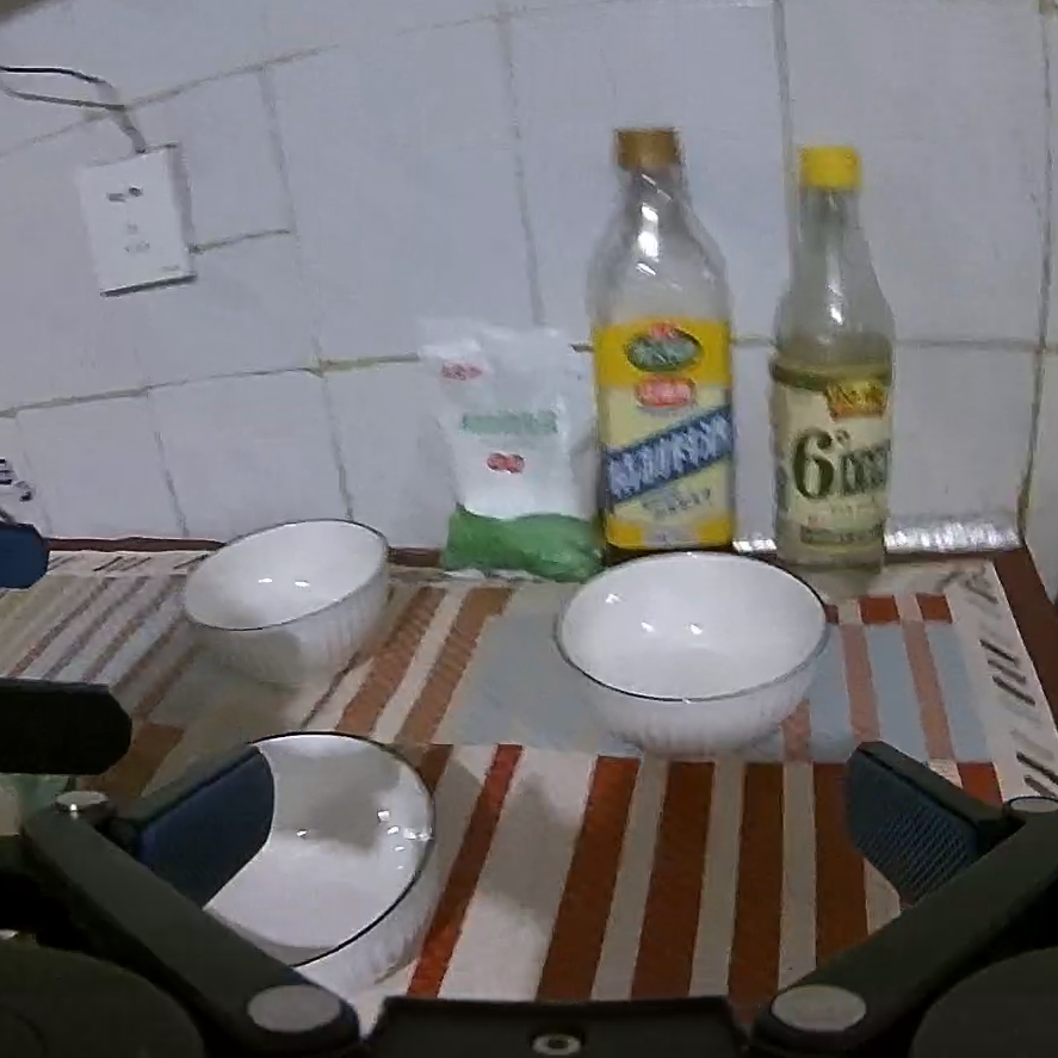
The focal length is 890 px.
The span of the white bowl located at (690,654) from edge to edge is 113mm.
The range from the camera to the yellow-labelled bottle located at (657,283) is 439mm.
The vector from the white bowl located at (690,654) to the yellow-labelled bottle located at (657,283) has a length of 188mm.
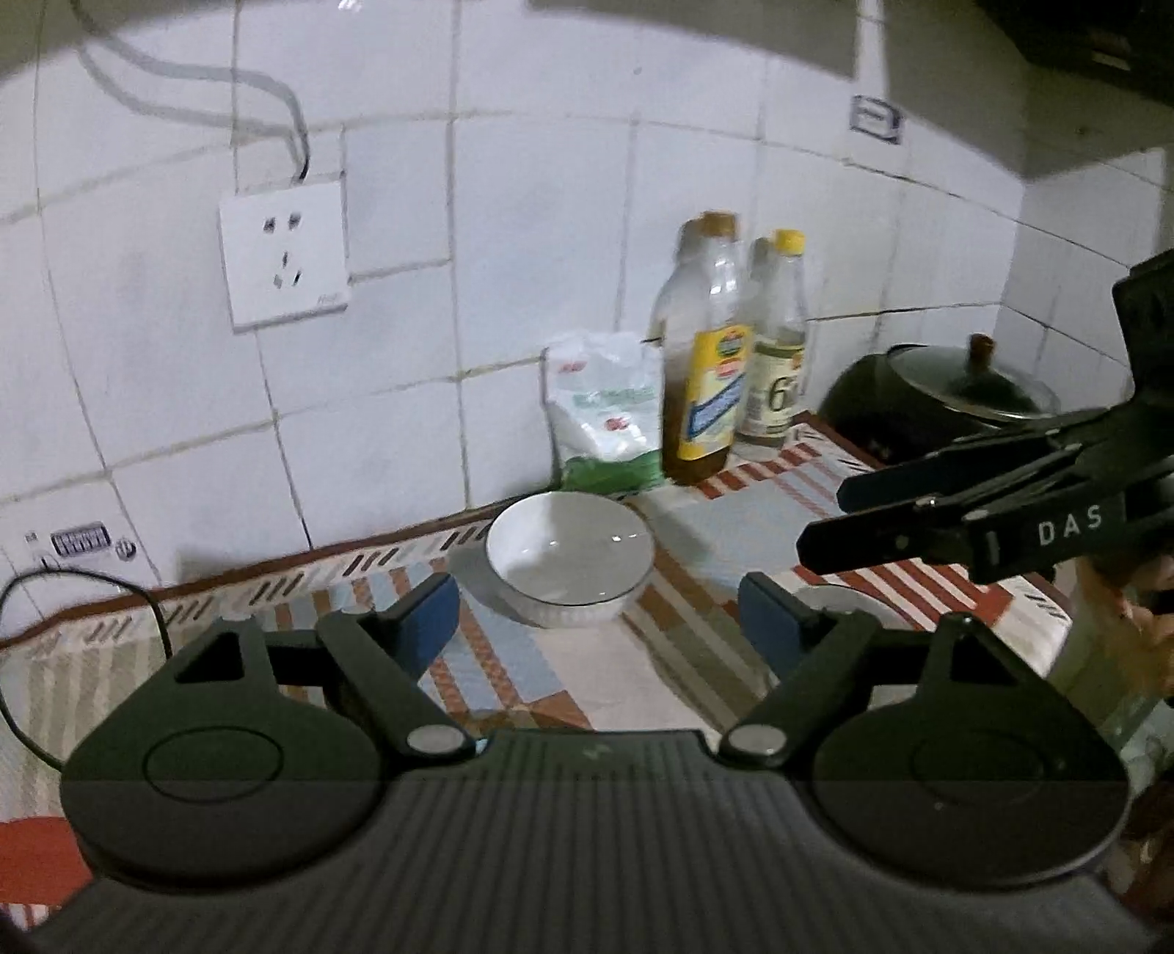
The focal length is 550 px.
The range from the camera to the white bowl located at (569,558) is 426mm.
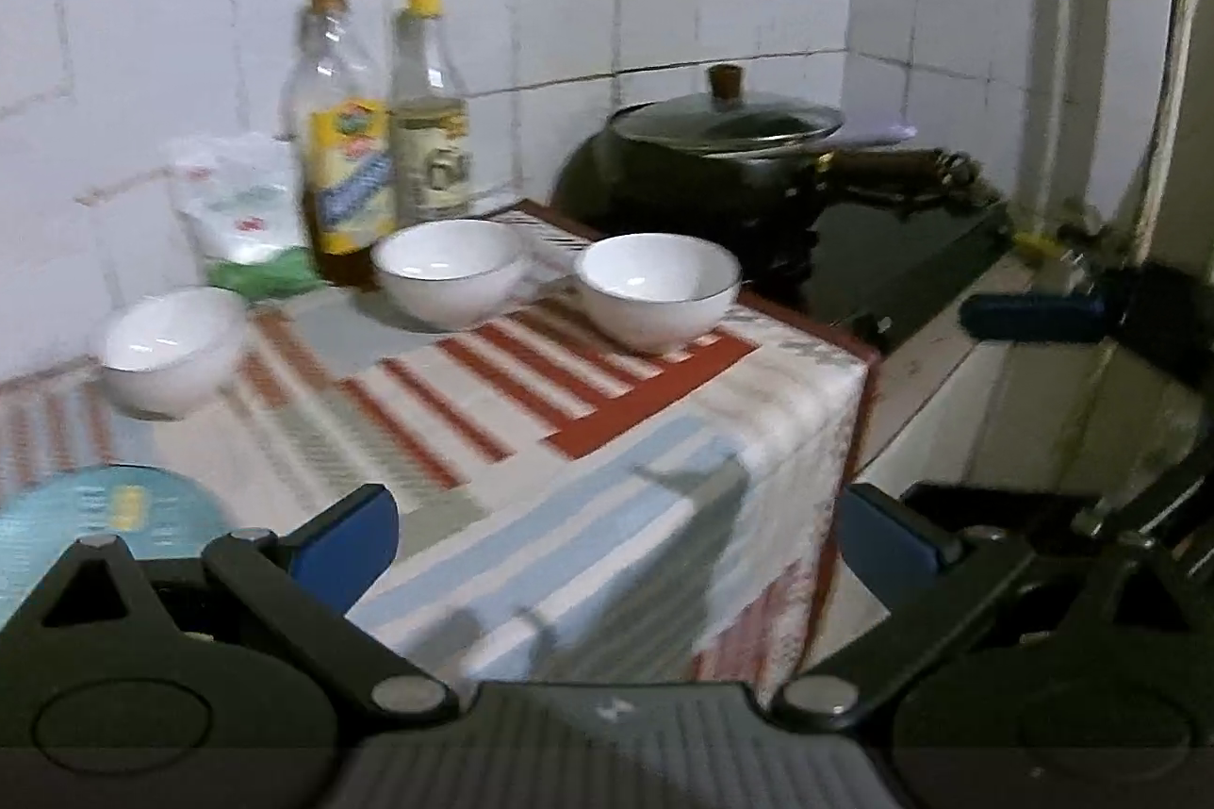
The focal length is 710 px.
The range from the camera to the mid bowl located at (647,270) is 556mm.
